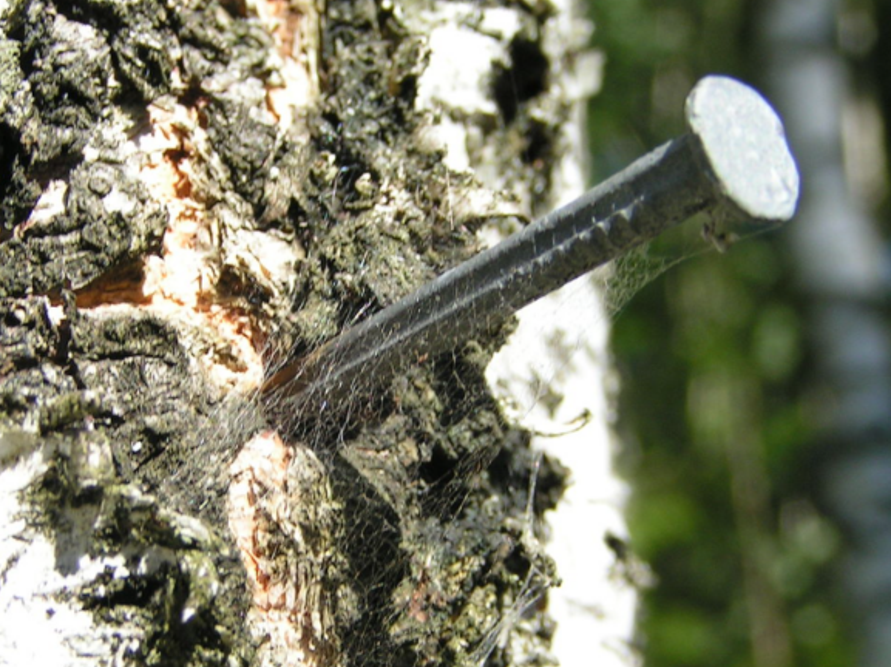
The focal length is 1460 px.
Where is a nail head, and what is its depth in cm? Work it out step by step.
Position in the image: (745, 148)
Edge pixels: (706, 77), (783, 221)
Apparent size = √((783 − 706)² + (221 − 77)²) = 163 px
Real size ≈ 1.0 cm
Distance from the camera = focal length × real size / apparent size = 1460 × 1.0 / 163 = 9.0 cm
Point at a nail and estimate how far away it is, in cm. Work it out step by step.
Position in the image: (553, 253)
Edge pixels: (271, 416), (780, 124)
Apparent size = √((780 − 271)² + (416 − 124)²) = 587 px
Real size ≈ 3.9 cm
Distance from the camera = focal length × real size / apparent size = 1460 × 3.9 / 587 = 9.7 cm
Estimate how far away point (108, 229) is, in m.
0.11
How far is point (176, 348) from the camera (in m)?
0.12
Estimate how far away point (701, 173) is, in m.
0.09
